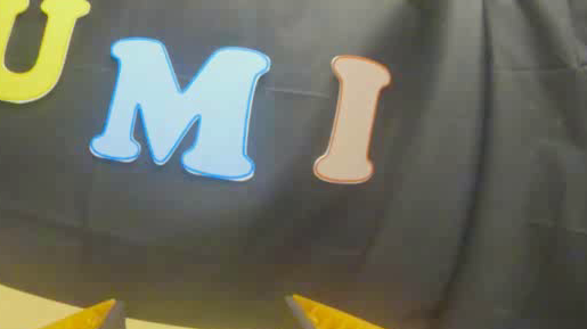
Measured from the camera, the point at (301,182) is 77.0cm away.
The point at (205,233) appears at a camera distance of 72.8cm.
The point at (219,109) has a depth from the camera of 73.0cm.
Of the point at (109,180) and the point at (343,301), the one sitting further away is the point at (343,301).
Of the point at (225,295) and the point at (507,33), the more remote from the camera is the point at (507,33).
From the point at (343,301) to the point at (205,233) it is 37.4cm.
